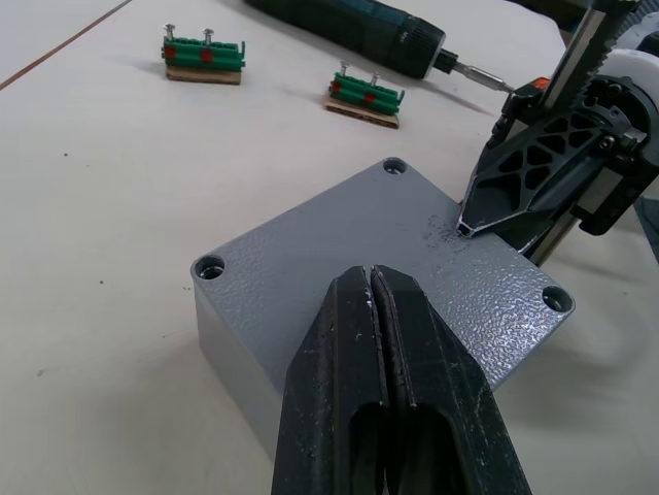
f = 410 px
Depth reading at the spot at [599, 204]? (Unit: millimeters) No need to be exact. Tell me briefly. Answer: Roughly 151 mm from the viewpoint.
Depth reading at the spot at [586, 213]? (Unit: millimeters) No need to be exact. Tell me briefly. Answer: Roughly 156 mm from the viewpoint.
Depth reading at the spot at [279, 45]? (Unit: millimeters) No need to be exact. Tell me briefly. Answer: Roughly 283 mm from the viewpoint.
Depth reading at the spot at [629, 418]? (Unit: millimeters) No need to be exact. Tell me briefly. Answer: Roughly 169 mm from the viewpoint.
